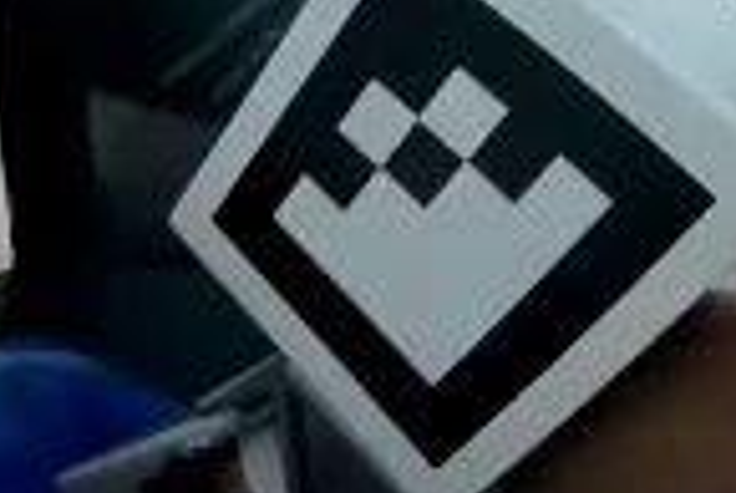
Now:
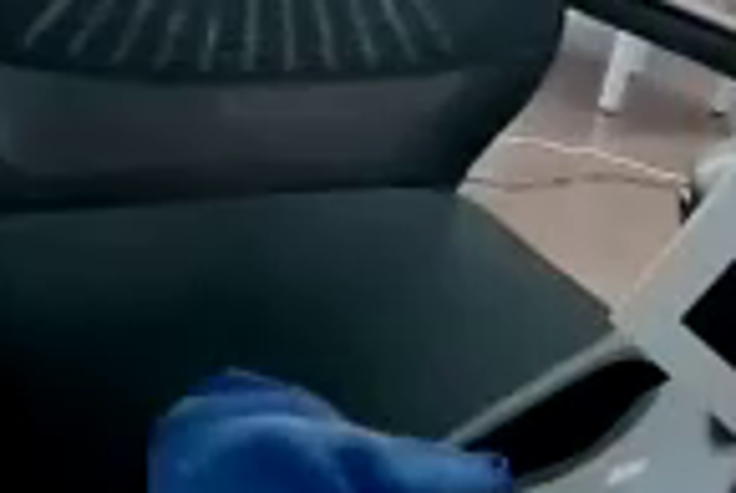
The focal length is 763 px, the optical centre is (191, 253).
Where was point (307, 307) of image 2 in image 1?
hidden
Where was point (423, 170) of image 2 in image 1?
hidden
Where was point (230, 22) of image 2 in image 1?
hidden
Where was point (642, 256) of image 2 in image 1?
hidden
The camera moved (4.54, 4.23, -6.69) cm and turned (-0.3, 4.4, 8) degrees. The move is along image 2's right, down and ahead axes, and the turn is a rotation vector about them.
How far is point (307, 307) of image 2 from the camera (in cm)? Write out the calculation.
In image 1: hidden, so can't triangulate
Depth ~ 49.2 cm
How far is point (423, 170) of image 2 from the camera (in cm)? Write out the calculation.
In image 1: hidden, so can't triangulate
Depth ~ 63.1 cm
